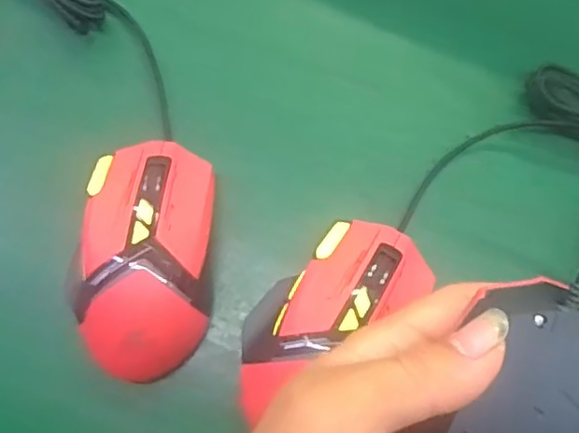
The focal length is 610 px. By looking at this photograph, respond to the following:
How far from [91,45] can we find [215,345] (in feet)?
0.633

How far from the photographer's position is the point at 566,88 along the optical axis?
0.337 meters

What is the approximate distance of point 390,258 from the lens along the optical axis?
30.7 centimetres

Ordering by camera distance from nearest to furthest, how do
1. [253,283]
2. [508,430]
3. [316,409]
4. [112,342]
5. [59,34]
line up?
[316,409], [508,430], [112,342], [253,283], [59,34]

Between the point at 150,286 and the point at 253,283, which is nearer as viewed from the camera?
the point at 150,286

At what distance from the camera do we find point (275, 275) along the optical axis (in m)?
0.332

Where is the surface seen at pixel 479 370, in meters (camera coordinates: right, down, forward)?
(0.057, 0.047, 0.184)

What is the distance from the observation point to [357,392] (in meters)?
0.176

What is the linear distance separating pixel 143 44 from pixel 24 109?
8.1cm

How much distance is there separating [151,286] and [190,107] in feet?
0.381

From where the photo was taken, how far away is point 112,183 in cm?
31.4

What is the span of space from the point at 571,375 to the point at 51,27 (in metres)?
0.335

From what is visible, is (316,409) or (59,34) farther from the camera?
(59,34)

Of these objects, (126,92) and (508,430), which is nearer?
(508,430)

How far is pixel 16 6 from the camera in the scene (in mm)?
372

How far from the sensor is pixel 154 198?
12.11 inches

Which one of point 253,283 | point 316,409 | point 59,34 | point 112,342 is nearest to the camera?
point 316,409

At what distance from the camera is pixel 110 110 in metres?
0.363

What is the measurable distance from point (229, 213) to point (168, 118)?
6.6cm

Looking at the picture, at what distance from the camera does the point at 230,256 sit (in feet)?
1.099

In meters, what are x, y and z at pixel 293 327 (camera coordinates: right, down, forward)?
(0.002, 0.052, 0.286)

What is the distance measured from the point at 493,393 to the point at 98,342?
0.187 m

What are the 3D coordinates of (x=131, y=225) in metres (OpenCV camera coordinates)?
(-0.077, 0.004, 0.298)
